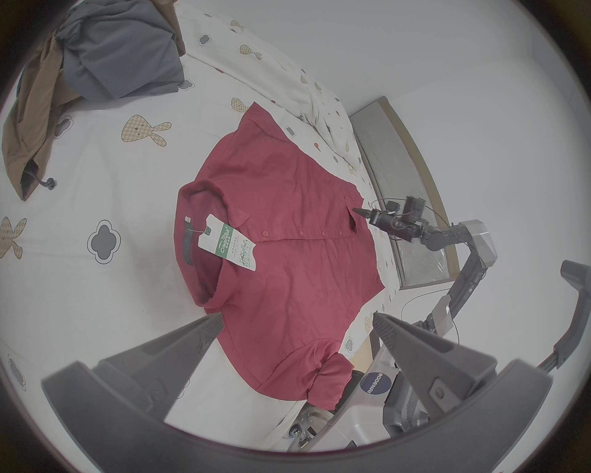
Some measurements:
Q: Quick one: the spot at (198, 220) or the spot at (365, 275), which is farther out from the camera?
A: The spot at (365, 275).
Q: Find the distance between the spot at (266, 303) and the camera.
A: 0.234 metres.
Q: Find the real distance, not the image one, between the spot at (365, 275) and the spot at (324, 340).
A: 0.303 metres.
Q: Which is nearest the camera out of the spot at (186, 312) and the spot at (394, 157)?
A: The spot at (186, 312).
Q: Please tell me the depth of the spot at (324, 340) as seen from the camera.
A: 0.302 metres.
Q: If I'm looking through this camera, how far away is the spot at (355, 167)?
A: 0.795 metres.
